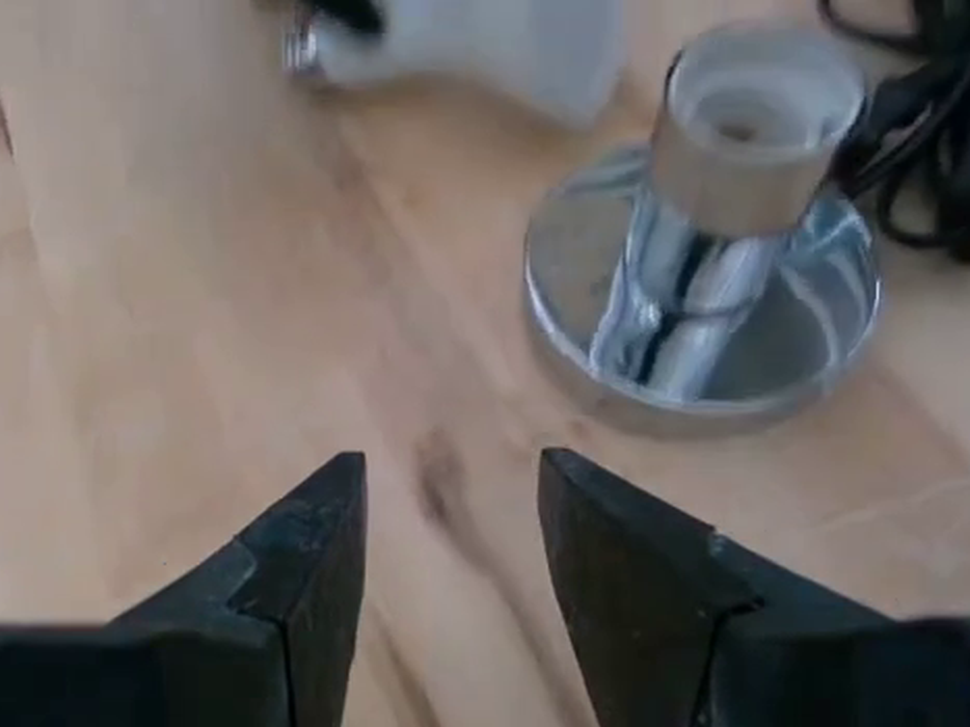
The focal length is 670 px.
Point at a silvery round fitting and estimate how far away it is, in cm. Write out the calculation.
Pixel: (701, 273)
Edge pixels: (682, 55), (714, 432)
Size in pixels = √((714 - 682)² + (432 - 55)²) = 378 px
True size ≈ 9.7 cm
Distance from the camera = focal length × true size / size in pixels = 670 × 9.7 / 378 = 17.2 cm
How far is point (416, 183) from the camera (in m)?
0.247
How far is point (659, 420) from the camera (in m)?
0.185
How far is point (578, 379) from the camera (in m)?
0.193
